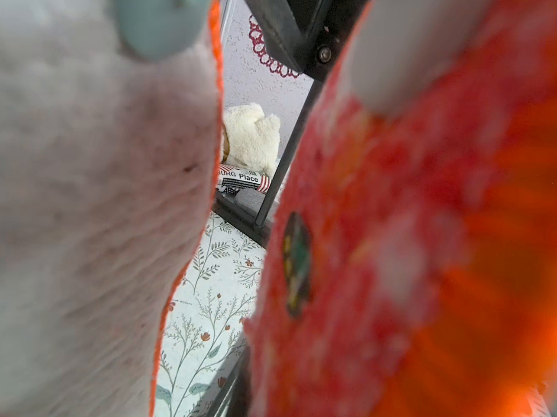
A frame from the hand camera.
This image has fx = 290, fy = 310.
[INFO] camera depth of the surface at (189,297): 15in
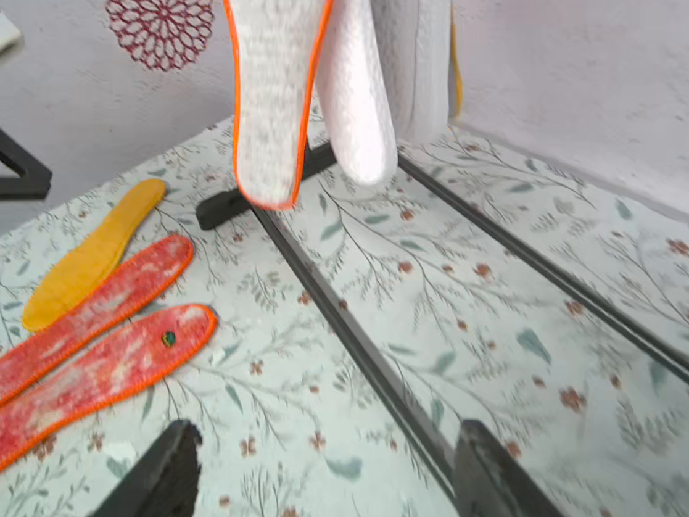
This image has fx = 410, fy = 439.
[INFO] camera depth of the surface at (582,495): 12in
